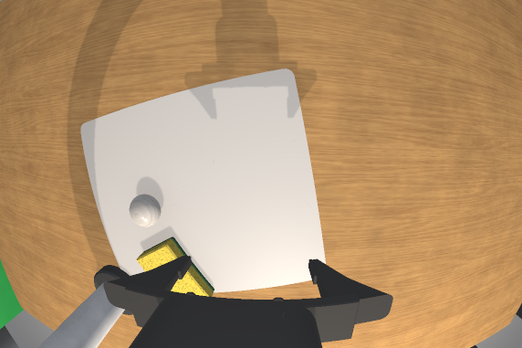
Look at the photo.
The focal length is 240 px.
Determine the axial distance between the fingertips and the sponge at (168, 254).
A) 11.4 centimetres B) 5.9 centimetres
A) 11.4 centimetres
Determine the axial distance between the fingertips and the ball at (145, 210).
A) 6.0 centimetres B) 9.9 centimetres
B) 9.9 centimetres
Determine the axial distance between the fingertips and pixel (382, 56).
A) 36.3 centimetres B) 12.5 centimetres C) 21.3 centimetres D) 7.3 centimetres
B) 12.5 centimetres
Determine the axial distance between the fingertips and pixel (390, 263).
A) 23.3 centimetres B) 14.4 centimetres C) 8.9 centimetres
B) 14.4 centimetres
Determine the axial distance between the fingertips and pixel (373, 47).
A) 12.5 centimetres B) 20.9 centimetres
A) 12.5 centimetres
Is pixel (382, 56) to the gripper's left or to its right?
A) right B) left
A) right
